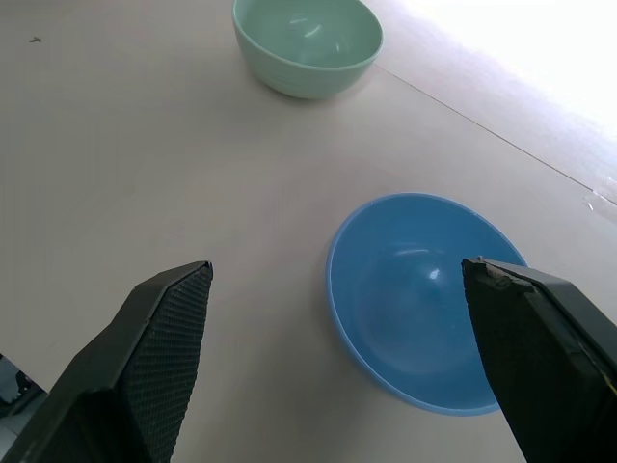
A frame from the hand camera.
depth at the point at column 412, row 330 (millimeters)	242
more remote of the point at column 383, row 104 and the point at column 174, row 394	point at column 383, row 104
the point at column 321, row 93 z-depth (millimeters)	332
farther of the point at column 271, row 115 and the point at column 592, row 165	point at column 592, row 165
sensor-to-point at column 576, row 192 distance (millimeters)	366
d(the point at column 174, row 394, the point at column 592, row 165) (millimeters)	466
